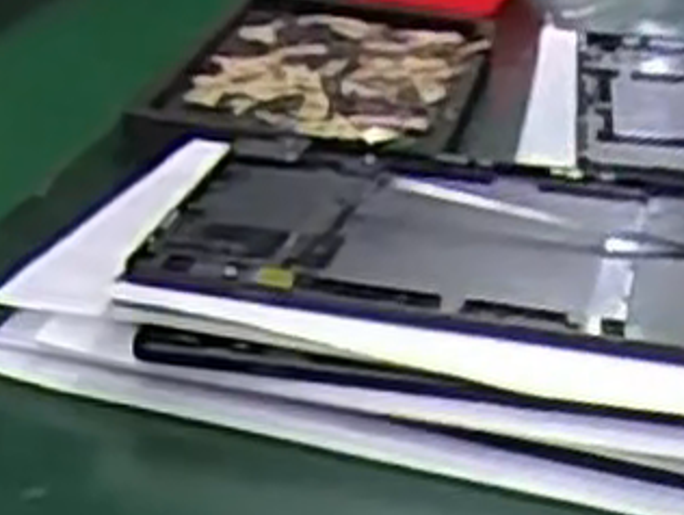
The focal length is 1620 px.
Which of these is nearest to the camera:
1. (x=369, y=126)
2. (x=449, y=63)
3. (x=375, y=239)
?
(x=375, y=239)

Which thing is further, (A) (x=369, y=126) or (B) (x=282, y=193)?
(A) (x=369, y=126)

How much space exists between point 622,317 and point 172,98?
0.31 m

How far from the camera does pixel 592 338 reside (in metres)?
0.55

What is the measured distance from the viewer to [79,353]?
0.57 m

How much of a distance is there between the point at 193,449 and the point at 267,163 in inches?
6.94

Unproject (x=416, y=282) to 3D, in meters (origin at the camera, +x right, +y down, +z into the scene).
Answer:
(0.027, 0.009, 0.581)

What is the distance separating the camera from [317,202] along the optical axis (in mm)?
651

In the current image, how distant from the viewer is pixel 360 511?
518mm

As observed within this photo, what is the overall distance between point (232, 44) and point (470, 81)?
131 mm

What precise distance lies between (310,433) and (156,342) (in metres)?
0.06

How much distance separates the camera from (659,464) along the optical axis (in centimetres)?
52.5

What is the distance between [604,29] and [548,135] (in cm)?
13.8

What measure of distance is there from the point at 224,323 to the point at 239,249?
0.169 ft

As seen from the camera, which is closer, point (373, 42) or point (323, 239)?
point (323, 239)

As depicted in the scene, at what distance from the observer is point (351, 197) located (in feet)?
2.13

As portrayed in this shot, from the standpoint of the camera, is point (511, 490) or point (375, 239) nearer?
point (511, 490)

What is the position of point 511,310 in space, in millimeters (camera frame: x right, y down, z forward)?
(60, 19, 567)

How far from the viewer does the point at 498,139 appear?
0.91 meters

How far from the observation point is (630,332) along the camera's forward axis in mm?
564

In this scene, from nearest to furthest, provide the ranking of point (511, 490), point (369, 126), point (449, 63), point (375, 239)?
point (511, 490), point (375, 239), point (369, 126), point (449, 63)

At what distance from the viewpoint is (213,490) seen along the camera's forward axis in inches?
21.28

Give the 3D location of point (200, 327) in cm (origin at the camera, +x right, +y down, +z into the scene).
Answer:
(-4.9, 2.4, 56.2)
